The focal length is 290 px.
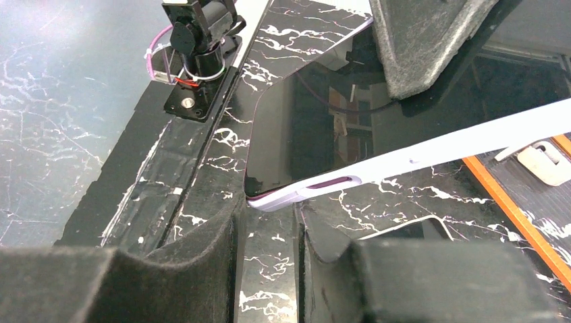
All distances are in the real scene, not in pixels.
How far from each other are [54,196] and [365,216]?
40.9cm

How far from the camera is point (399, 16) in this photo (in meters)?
0.099

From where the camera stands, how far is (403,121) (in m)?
0.093

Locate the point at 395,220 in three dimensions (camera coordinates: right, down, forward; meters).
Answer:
(0.150, 0.081, 0.394)

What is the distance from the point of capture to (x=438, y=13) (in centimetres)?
9.0

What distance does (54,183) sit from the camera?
0.383 metres

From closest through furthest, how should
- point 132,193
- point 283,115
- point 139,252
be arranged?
point 283,115, point 139,252, point 132,193

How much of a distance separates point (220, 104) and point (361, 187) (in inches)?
9.91

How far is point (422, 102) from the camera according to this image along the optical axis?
0.298ft

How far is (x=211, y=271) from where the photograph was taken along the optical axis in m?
0.076

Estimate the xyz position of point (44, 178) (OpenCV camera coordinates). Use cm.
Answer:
(-32.1, 2.3, 38.6)

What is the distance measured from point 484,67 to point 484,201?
419mm

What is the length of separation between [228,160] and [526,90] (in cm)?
37.6

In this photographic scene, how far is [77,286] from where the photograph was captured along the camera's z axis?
3.2 centimetres

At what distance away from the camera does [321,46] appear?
551 mm

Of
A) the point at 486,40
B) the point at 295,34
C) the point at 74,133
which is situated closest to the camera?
the point at 486,40

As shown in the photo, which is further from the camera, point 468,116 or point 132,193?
point 132,193

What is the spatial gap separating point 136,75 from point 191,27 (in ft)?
0.559

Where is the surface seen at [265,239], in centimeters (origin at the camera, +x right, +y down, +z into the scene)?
(-2.5, 9.8, 37.0)

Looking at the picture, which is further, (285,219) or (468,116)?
(285,219)

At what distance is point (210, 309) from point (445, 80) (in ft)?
0.307

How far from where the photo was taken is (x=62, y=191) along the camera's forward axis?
379 millimetres

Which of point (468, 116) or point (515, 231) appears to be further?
point (515, 231)
